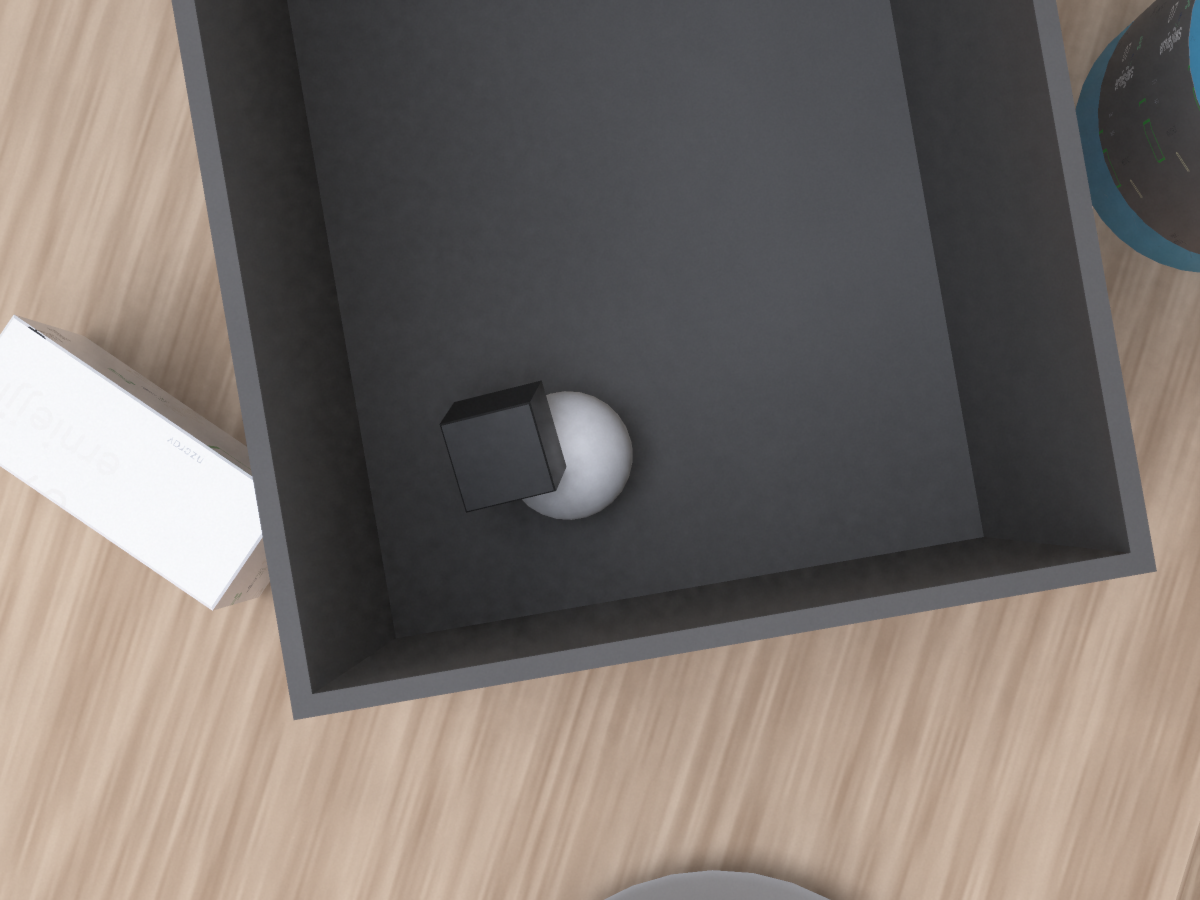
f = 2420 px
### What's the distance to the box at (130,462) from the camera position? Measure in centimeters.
about 68.2 cm

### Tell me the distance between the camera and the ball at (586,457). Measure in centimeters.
about 73.2 cm

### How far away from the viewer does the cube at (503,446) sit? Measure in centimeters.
about 70.3 cm

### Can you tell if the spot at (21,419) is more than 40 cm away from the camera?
yep

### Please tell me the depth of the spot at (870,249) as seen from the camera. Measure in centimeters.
about 77.2 cm

